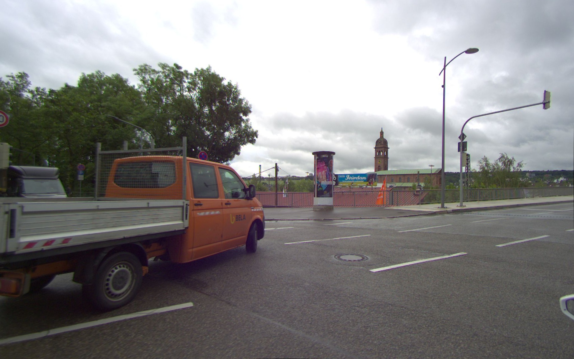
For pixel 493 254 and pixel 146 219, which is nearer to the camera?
pixel 146 219

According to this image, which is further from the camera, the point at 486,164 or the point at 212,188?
the point at 486,164

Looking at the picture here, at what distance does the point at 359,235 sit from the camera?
8760mm

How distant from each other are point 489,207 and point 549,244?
1322 centimetres

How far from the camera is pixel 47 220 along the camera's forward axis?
2743mm

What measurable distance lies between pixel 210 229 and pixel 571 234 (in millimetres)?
10063

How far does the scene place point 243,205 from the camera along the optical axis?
6052mm

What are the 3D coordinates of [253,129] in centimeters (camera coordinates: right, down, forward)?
(-362, -508, 2975)

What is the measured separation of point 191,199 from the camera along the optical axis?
4606 mm

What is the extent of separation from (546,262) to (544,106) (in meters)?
13.4

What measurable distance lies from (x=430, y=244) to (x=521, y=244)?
7.27 feet

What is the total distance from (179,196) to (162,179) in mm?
368

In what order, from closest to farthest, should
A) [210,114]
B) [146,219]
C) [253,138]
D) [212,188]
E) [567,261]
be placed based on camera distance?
1. [146,219]
2. [212,188]
3. [567,261]
4. [210,114]
5. [253,138]

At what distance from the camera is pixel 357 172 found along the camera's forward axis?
50.2 m

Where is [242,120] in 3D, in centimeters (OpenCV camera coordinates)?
(-443, -548, 2761)

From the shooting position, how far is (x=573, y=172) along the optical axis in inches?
2309

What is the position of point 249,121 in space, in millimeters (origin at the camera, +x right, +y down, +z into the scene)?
(-3927, -5755, 29311)

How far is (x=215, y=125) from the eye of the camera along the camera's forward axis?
2584 centimetres

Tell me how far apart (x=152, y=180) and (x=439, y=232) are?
8.61m

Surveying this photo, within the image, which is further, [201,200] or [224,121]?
[224,121]

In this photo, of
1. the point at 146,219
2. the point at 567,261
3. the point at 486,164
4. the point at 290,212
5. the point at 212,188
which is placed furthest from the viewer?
the point at 486,164

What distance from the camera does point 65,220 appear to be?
2.88 meters

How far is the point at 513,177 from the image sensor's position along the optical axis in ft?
131
